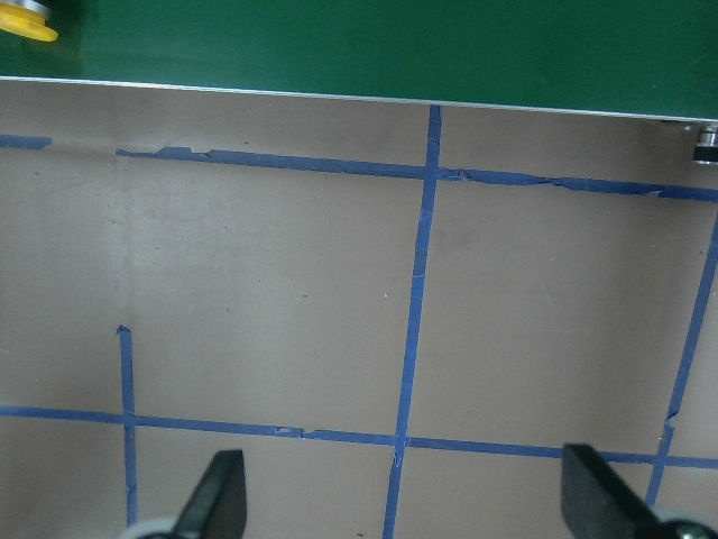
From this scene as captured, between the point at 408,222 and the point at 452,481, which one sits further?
the point at 452,481

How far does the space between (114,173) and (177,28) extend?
0.146 m

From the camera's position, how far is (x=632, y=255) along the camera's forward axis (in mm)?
426

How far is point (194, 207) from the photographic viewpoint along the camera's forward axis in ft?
1.384

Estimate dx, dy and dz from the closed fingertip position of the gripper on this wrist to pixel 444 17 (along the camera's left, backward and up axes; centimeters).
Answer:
(-3.8, -16.0, 21.3)

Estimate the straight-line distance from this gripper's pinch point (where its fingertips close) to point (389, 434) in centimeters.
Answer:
32.2

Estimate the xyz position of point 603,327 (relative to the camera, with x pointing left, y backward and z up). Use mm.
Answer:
(-202, -441, -52)

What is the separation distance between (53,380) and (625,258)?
0.505 m

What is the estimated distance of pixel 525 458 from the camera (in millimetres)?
472

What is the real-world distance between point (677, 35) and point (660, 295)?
0.210 meters

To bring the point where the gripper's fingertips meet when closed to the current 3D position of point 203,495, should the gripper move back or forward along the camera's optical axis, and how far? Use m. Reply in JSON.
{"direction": "back", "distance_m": 0.041}

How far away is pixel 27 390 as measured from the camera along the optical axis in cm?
46.3

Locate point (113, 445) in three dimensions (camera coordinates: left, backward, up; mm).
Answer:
(231, -474, -164)

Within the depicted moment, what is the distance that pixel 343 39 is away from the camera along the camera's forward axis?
323mm

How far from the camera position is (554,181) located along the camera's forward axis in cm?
41.3

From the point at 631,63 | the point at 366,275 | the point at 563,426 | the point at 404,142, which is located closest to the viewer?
the point at 631,63

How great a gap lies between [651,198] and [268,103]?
12.31 inches

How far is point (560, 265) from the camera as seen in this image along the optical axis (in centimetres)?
42.9

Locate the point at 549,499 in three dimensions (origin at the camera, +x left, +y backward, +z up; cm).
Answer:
(-17.0, -48.1, -21.7)

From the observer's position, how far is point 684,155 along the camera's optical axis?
16.01 inches

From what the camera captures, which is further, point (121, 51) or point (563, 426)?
point (563, 426)

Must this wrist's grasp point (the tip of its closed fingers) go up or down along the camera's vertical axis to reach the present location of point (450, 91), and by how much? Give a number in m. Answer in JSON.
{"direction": "up", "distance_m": 0.170}

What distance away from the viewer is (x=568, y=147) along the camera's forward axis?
1.333 ft

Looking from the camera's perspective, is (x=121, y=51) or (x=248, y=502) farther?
(x=248, y=502)

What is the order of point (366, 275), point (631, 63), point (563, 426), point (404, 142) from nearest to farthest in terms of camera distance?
1. point (631, 63)
2. point (404, 142)
3. point (366, 275)
4. point (563, 426)

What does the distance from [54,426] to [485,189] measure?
1.431 feet

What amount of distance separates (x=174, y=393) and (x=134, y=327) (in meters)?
0.069
